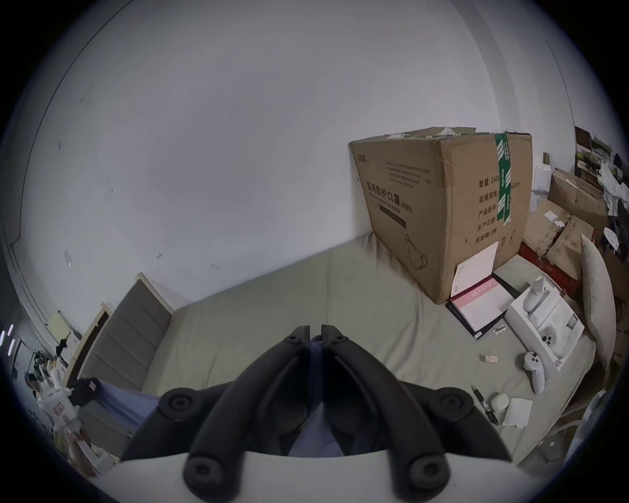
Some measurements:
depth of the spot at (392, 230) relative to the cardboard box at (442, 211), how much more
0.358 metres
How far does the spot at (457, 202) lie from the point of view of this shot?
0.336 metres
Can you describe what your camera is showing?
I see a bed against a white wall, with a large carton and several small items on it, and my dark gripper fingers in front.
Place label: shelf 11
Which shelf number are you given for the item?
The item should go on shelf 11.
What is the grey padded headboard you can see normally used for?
It is normally fixed at the head of a bed to lean against and to protect the wall.
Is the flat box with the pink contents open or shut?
It is open, with its lid raised.
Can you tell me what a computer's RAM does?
RAM temporarily holds the data and programs that the computer is currently using.
